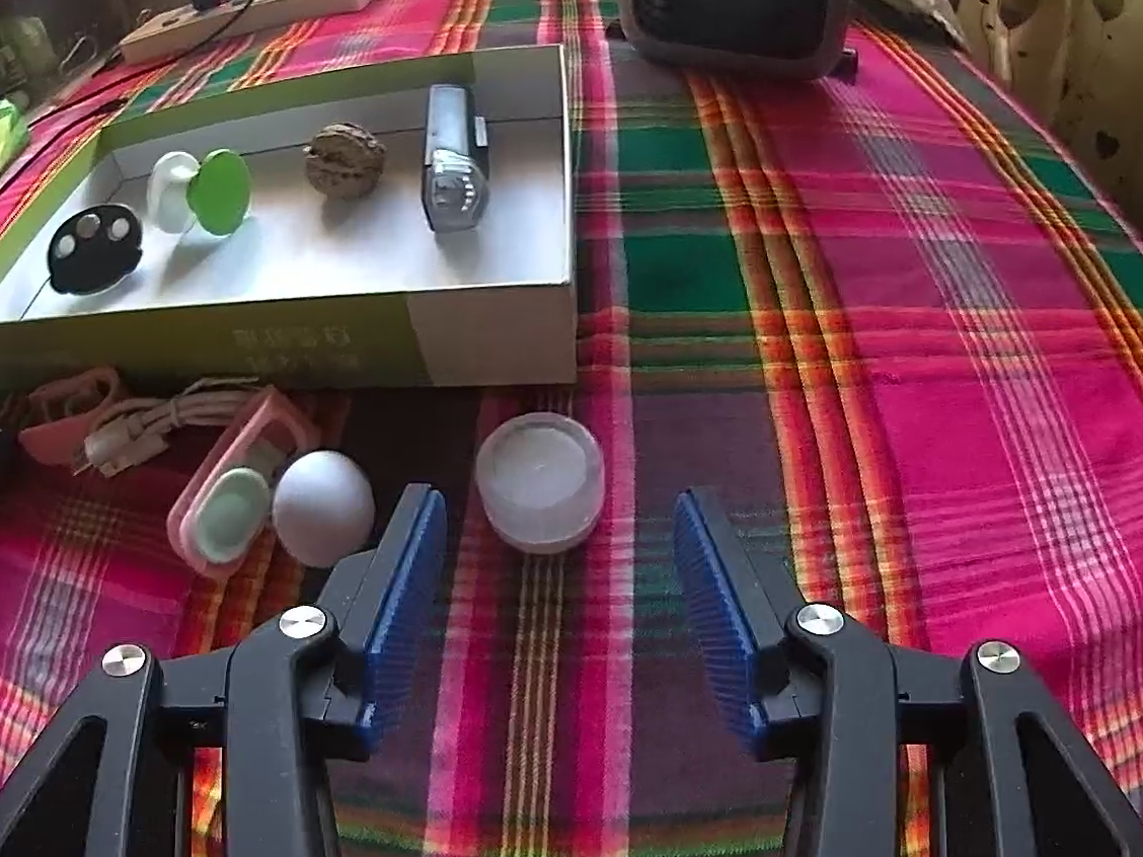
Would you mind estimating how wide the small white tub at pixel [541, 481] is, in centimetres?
2.7 cm.

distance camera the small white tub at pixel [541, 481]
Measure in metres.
0.126 m.

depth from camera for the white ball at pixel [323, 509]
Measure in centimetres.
11.9 cm.

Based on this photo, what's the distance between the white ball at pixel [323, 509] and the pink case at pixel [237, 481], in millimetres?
22 mm.

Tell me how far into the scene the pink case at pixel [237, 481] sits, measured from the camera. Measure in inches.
4.8 in.

